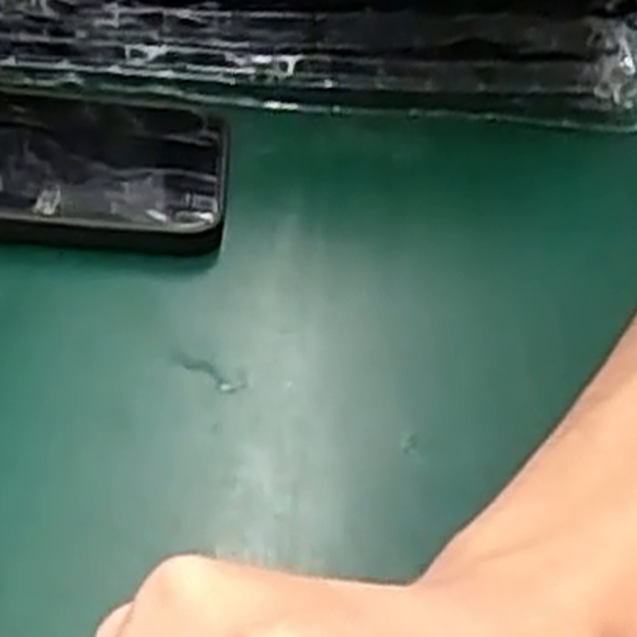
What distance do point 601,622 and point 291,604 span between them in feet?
0.229

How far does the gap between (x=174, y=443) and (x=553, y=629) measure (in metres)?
0.132

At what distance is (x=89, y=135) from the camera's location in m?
0.471

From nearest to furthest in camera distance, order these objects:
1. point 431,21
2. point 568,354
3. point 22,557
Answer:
1. point 22,557
2. point 568,354
3. point 431,21

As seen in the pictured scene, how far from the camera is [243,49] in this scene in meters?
0.445

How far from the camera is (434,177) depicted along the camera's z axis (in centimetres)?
44.9

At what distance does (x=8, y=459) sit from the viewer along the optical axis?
0.313 m

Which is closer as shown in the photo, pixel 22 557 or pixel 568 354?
pixel 22 557

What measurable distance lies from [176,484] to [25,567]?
4.4 cm

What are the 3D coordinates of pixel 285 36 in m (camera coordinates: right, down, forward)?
(-0.012, -0.105, 0.445)

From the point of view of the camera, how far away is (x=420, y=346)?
0.372m

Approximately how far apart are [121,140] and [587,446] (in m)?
0.258

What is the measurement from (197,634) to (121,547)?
4.71 inches

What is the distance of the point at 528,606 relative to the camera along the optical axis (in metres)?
0.228

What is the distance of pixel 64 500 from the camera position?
1.007 feet

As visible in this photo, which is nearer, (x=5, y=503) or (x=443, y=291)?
(x=5, y=503)

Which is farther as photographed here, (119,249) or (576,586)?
(119,249)

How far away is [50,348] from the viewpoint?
1.134ft

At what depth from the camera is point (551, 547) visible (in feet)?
0.831

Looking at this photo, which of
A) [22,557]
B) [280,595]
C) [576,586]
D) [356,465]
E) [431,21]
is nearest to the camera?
[280,595]

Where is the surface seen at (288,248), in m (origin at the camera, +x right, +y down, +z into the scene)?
(-0.010, -0.023, 0.397)

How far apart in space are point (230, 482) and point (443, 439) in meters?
0.062

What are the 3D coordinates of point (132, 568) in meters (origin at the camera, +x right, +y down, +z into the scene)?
(-0.045, 0.060, 0.298)
